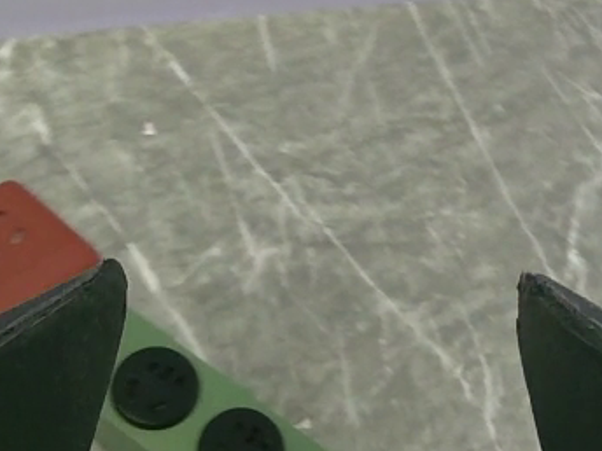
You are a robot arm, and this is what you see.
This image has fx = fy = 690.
Prompt: From this vantage point, how far off is the spot at column 354, row 25 (centimetres)? Roughly is fine. Number only.
Response: 54

Prompt: From this vantage point, how far off is the spot at column 109, row 198 (centimetres)? Roughly is fine. Number only.
Response: 38

Prompt: From this vantage point, how far off is the spot at column 156, row 98 (centimetres)? Roughly is fine. Number only.
Response: 43

